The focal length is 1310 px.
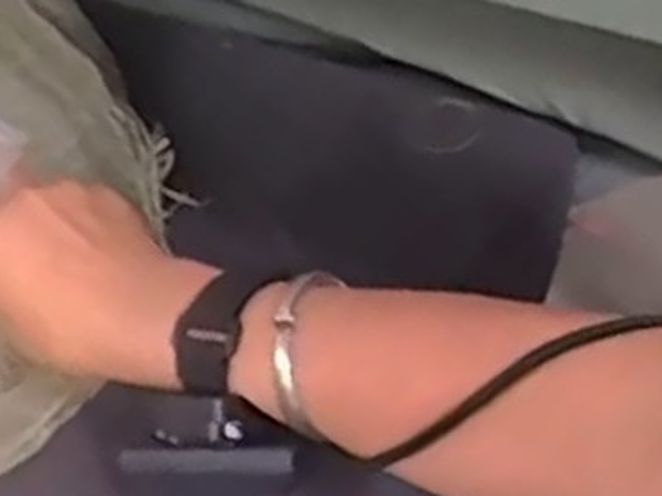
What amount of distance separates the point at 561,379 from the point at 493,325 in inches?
1.98

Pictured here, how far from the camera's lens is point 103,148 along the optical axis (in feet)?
2.045

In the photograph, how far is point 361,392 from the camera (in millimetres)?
464

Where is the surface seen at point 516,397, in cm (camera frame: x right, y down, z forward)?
(5.8, 4.7, 42.1)

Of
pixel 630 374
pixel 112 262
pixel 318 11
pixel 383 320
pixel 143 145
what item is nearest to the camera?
pixel 630 374

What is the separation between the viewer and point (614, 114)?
65.7cm

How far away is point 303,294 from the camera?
48.9cm

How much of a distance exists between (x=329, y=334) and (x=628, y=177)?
345mm

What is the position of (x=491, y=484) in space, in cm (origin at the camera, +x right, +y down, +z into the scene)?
(5.2, 7.7, 43.7)

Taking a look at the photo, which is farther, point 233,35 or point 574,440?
point 233,35

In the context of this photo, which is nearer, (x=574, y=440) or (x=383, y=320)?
(x=574, y=440)

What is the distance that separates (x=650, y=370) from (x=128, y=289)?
0.208m

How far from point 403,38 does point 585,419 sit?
12.27 inches

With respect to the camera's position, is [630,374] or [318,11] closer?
[630,374]

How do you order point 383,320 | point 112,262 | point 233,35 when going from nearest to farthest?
point 383,320 → point 112,262 → point 233,35

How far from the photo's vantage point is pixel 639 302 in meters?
1.249

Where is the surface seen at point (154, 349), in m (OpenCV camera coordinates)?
(-0.067, 0.038, 0.496)

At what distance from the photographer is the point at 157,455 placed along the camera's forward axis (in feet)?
1.579

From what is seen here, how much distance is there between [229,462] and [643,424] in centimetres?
15.0

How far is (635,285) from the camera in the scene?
123.7 centimetres

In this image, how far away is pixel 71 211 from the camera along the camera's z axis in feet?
1.763

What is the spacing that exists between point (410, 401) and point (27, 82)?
28.4 centimetres

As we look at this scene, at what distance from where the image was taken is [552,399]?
412mm
